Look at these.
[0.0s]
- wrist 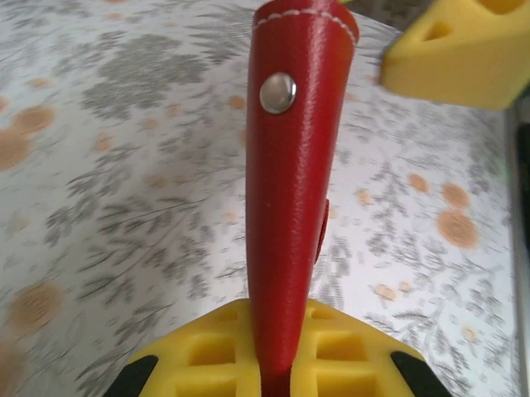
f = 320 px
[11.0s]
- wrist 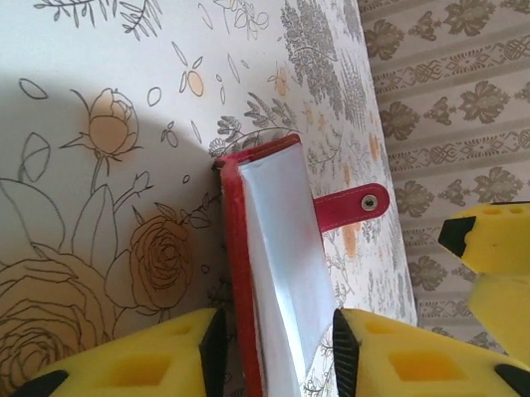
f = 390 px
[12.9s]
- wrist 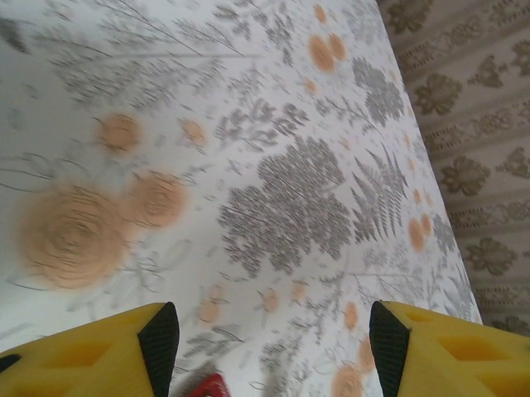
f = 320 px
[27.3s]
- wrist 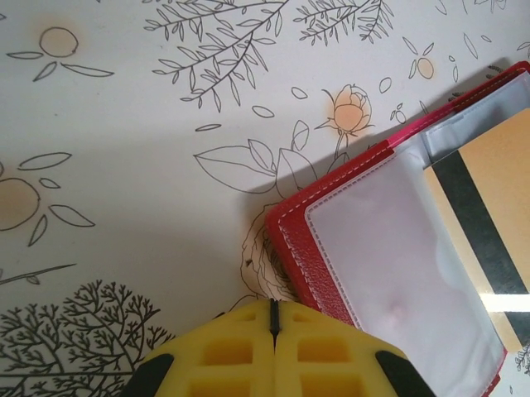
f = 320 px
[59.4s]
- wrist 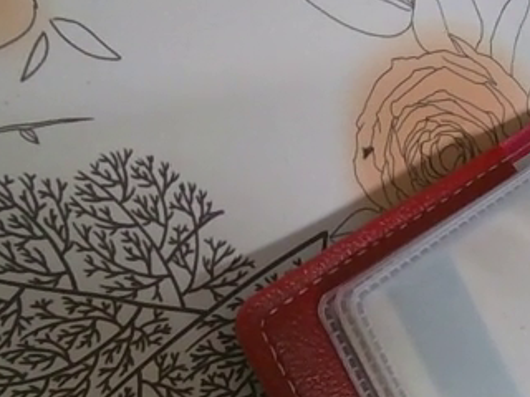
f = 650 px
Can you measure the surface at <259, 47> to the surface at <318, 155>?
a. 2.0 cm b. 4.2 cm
a.
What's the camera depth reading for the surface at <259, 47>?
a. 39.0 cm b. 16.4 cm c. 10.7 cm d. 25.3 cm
c.
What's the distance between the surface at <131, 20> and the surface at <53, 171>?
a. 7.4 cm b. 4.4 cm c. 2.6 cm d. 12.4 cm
c.
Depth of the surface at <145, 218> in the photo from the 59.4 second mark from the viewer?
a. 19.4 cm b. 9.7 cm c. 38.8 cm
b.
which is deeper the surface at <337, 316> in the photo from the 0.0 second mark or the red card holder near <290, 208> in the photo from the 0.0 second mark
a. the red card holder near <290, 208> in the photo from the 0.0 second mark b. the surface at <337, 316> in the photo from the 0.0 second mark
b.
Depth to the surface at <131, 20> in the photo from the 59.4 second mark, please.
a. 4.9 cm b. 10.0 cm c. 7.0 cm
b.
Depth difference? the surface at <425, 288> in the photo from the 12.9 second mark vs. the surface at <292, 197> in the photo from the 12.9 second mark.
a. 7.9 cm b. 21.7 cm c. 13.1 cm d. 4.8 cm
c.
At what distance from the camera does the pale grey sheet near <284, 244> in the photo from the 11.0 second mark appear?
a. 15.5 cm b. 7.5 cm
a.
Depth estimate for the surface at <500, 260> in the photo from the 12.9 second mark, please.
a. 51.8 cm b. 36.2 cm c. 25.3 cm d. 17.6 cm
a.
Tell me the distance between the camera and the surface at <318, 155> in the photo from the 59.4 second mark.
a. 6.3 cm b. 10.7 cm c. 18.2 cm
b.
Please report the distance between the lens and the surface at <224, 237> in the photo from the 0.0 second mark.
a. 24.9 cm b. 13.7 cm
a.
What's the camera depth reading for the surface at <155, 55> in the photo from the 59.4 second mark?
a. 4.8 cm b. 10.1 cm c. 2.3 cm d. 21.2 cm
b.
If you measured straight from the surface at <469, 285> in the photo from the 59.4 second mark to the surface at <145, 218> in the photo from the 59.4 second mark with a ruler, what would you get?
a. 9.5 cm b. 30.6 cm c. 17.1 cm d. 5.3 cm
d.
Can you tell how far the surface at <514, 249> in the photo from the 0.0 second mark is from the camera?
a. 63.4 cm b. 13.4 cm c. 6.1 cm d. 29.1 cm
d.
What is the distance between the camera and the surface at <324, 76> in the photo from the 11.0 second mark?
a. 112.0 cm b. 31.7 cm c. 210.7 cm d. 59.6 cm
b.
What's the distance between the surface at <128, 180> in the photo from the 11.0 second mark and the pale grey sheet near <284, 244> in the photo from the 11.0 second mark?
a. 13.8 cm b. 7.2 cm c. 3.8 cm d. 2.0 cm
b.
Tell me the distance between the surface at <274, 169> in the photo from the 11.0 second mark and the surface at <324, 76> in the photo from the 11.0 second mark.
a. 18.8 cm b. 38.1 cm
a.
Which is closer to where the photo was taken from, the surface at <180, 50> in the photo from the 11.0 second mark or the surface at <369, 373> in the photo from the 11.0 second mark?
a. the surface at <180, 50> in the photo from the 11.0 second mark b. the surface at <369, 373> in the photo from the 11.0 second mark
b.
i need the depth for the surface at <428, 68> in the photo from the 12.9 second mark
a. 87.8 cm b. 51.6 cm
b.
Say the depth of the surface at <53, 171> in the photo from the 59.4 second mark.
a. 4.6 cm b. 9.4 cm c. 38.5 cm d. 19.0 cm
b.
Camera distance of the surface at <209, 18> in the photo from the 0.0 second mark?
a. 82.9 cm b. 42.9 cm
b.
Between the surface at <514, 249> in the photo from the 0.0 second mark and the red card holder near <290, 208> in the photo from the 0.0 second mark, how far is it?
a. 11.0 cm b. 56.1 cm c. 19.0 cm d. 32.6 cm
d.
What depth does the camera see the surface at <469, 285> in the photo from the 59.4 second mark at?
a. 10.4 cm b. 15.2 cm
a.
